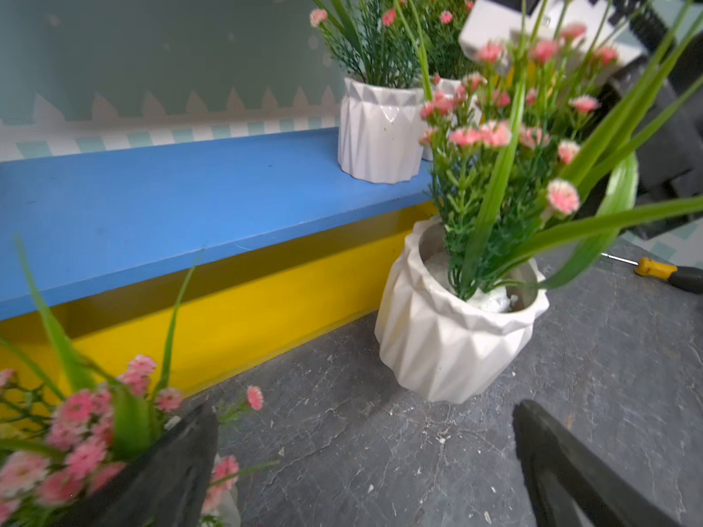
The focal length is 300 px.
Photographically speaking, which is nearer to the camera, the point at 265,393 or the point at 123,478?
the point at 123,478

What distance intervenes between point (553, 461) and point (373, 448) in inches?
8.08

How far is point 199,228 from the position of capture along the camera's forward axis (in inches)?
8.63

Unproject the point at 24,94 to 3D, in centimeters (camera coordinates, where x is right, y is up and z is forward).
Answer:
(-41.1, 20.0, 38.4)

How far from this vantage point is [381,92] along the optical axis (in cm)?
24.6

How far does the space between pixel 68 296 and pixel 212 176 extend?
0.144m

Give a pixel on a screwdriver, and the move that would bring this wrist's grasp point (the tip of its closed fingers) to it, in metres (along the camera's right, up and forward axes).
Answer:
(683,278), offset (0.485, 0.027, 0.316)

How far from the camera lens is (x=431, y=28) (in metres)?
0.247

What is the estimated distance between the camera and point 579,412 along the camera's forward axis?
10.98 inches

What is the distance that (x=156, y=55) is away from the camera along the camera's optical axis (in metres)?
0.426

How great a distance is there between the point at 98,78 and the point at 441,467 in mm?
596

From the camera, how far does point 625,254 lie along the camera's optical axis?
47.7 centimetres

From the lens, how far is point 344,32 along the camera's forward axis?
0.238m

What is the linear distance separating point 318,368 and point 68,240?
0.214m

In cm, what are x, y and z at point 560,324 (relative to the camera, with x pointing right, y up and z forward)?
(26.1, -7.1, 35.8)

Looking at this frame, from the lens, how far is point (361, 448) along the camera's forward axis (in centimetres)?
24.9

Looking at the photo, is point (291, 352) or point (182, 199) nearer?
point (182, 199)

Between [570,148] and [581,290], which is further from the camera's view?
[581,290]
